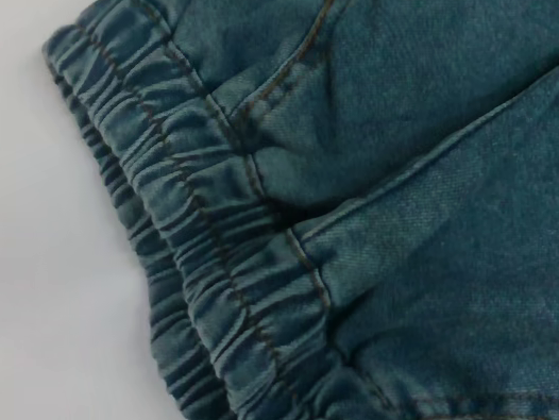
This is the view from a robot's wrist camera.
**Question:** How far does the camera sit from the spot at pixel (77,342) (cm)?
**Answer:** 21.0

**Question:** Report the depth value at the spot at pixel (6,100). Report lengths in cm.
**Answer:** 23.2

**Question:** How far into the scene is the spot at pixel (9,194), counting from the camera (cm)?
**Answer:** 21.8

